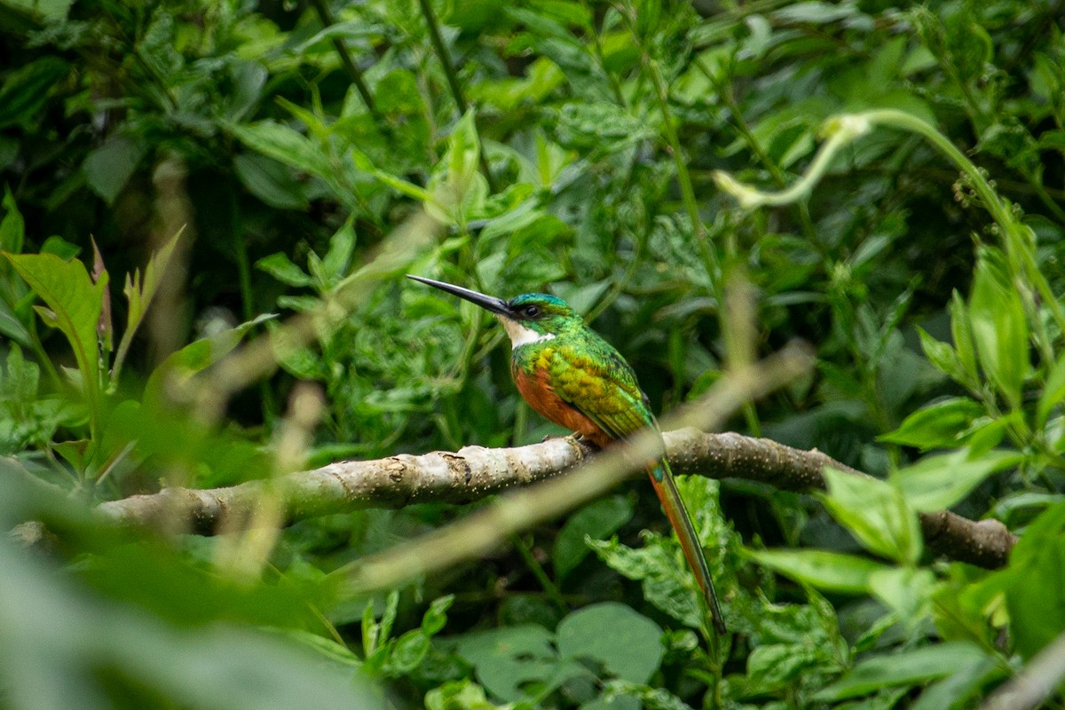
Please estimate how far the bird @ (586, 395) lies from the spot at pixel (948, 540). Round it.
18 cm
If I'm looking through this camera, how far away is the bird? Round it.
65 cm
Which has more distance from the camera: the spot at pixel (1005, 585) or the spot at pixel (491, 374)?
The spot at pixel (491, 374)
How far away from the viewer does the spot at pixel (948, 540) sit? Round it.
53 cm
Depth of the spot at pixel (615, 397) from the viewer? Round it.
65 cm
